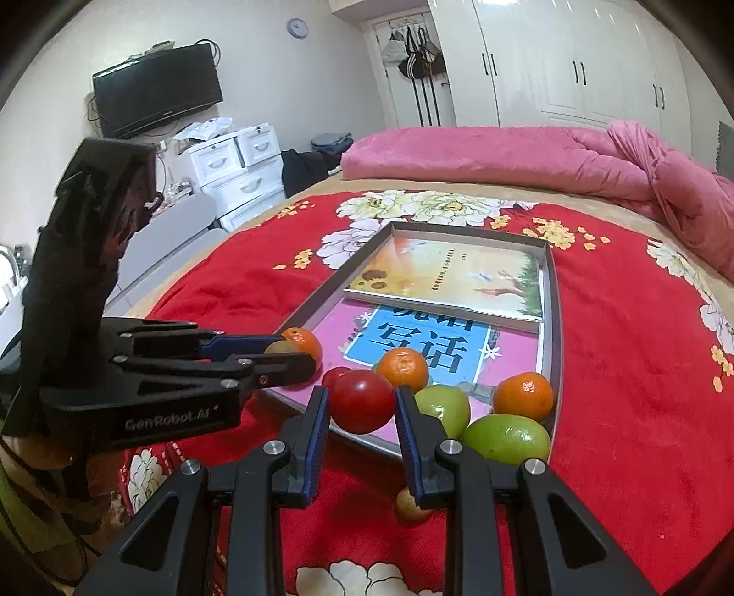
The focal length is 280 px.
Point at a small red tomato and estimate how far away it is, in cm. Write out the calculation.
Pixel: (360, 398)
Edge pixels: (329, 402), (395, 402)
Apparent span = 395 - 329 = 66 px
Physical span ≈ 2.6 cm
Depth = focal length × physical span / apparent span = 280 × 2.6 / 66 = 11.0 cm
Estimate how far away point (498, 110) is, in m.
1.71
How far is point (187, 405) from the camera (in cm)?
8.1
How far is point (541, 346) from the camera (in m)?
0.21
